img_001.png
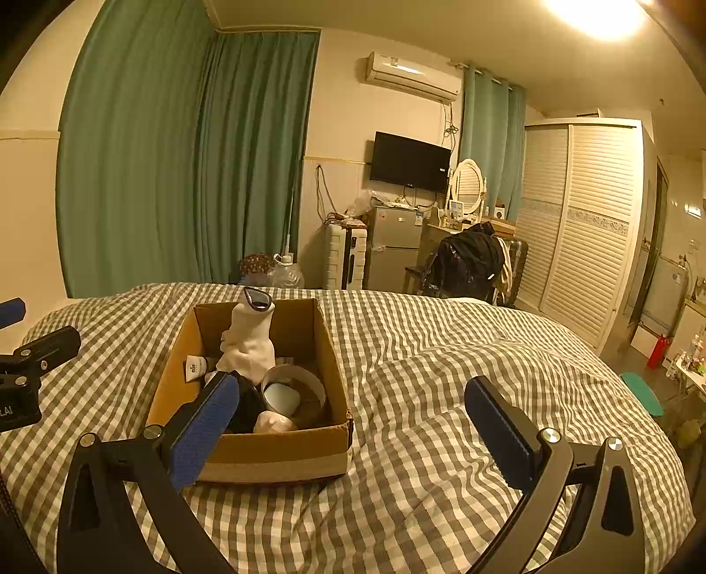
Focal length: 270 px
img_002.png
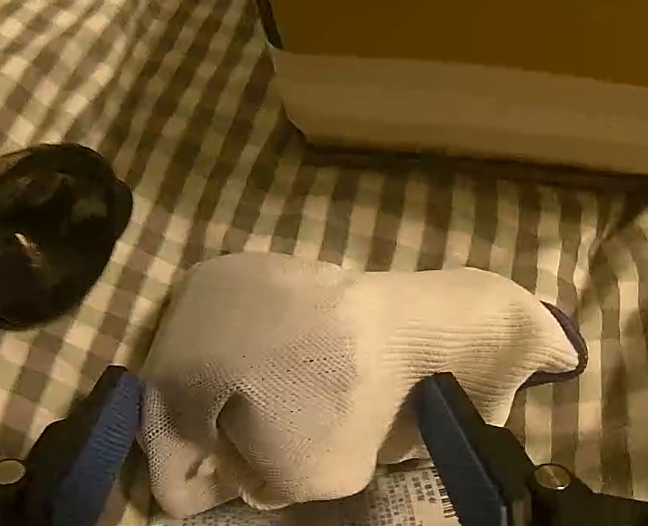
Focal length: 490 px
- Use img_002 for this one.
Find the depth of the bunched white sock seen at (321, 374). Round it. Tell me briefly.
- 4 in.
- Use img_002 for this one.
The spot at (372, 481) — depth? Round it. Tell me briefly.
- That's 5 in.
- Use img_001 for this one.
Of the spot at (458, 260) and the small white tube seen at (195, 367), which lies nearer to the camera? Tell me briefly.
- The small white tube seen at (195, 367) is the nearer one.
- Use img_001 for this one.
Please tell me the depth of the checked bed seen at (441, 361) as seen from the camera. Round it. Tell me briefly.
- The checked bed seen at (441, 361) sits about 15 in away.
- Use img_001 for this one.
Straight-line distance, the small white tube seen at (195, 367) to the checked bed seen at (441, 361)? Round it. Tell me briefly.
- About 13 in, straight-line.
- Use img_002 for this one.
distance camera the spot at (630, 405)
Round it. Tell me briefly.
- Around 5 in.
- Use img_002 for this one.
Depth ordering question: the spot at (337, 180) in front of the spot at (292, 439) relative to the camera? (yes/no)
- no
